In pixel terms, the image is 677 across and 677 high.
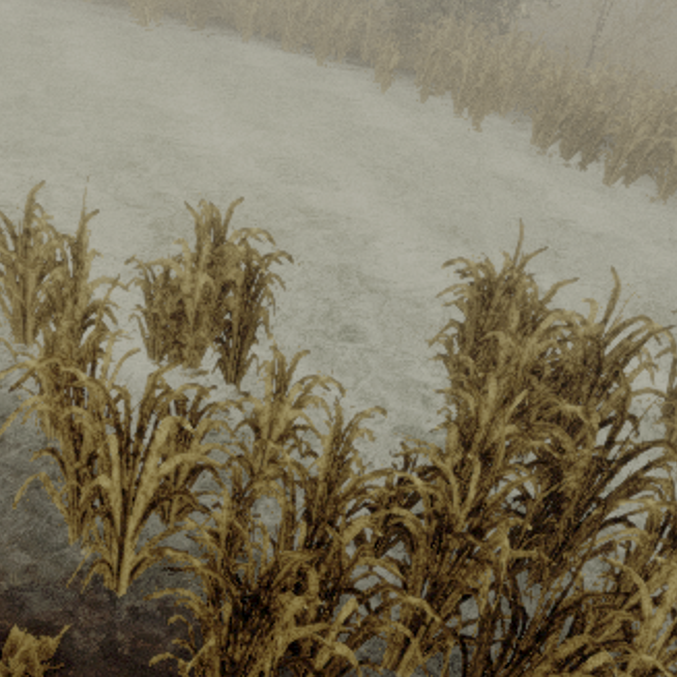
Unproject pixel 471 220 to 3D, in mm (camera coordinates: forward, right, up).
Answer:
(11893, 2203, 2041)

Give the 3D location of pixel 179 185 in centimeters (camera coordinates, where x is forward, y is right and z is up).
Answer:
(1058, -265, 250)

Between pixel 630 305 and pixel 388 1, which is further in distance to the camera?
pixel 388 1

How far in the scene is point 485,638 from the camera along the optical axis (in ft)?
12.1

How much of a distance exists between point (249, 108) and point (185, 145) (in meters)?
3.11

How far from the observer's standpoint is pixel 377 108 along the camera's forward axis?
16.5 meters

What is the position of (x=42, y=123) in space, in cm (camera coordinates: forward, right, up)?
(1152, -544, 393)

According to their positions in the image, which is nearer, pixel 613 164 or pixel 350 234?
pixel 350 234

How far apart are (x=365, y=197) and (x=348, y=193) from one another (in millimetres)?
298

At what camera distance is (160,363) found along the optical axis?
6771mm

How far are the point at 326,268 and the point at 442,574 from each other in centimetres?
577

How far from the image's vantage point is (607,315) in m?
6.54

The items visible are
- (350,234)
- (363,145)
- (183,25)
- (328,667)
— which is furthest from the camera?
(183,25)

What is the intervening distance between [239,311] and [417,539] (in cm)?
292

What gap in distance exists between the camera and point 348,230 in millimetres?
10522

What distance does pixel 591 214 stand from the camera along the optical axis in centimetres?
1335

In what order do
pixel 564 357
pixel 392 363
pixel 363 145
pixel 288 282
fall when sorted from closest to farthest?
pixel 564 357 → pixel 392 363 → pixel 288 282 → pixel 363 145

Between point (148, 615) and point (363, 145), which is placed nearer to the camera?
point (148, 615)

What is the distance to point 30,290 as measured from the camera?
605 cm

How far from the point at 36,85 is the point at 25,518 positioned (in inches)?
442

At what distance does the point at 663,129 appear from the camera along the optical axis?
14.2 meters

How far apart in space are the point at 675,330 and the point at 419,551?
754 centimetres

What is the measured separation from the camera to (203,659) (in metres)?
3.66
